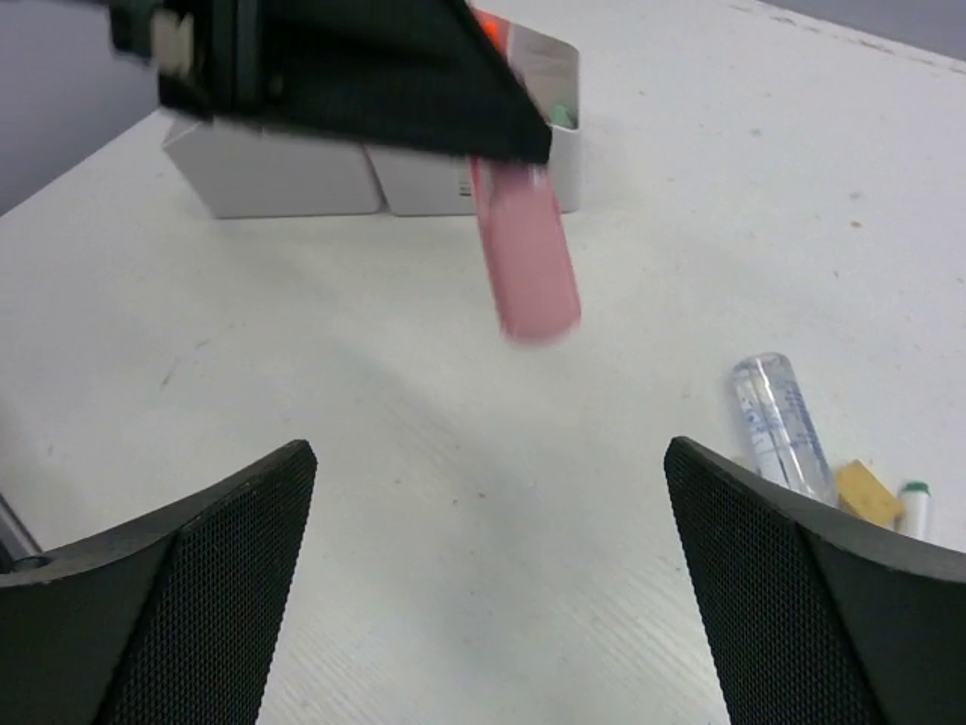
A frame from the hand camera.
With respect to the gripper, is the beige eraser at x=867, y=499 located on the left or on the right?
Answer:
right
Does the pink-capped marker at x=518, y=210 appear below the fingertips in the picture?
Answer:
no
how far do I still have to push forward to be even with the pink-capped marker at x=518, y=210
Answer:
about 7 centimetres
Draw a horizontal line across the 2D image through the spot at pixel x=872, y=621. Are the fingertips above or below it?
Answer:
above
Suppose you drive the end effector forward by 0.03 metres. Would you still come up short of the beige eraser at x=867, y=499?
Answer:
yes
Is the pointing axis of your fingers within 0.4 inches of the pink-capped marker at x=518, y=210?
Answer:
no
